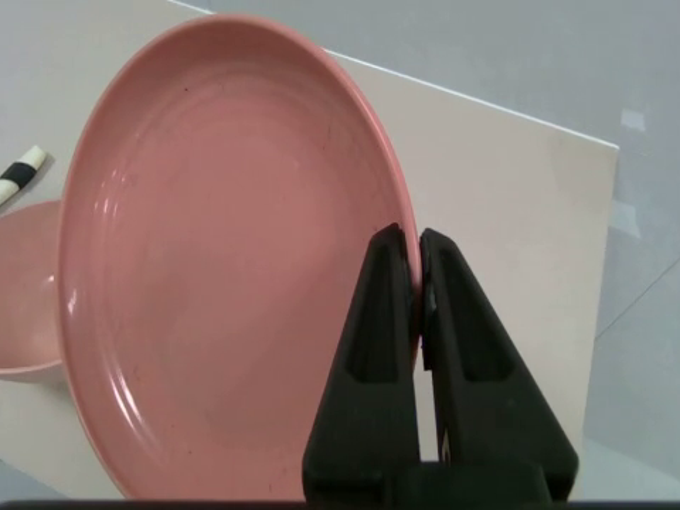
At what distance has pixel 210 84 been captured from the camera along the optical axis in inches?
6.63

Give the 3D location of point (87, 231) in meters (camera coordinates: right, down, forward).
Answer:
(-0.106, -0.010, 0.202)

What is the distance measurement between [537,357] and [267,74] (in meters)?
0.33

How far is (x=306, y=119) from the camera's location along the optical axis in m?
0.15

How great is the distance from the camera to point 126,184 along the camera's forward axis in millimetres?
197

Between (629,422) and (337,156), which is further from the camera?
(629,422)

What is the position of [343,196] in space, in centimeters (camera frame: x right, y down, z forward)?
(0.1, -1.8, 14.5)

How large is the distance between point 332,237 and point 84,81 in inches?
22.83

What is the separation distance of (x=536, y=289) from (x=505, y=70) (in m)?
0.32

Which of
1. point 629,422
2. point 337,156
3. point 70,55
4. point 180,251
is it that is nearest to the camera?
point 337,156

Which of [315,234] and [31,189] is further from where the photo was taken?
[31,189]

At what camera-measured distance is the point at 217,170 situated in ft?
0.58

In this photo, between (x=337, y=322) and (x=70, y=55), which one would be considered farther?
(x=70, y=55)

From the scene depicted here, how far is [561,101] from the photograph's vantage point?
0.57 metres

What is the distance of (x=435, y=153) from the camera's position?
1.727 feet

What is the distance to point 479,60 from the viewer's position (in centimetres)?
58.7

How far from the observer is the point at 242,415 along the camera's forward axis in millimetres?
166

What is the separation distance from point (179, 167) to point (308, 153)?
0.06m

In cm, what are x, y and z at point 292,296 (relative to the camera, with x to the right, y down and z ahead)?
(-1.6, 1.4, 15.8)

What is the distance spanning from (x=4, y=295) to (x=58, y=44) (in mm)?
425

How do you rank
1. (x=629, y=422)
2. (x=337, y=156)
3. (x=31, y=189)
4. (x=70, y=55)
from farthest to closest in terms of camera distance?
(x=629, y=422)
(x=70, y=55)
(x=31, y=189)
(x=337, y=156)

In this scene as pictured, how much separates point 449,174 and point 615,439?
3.225 feet

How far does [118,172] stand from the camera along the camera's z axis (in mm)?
197
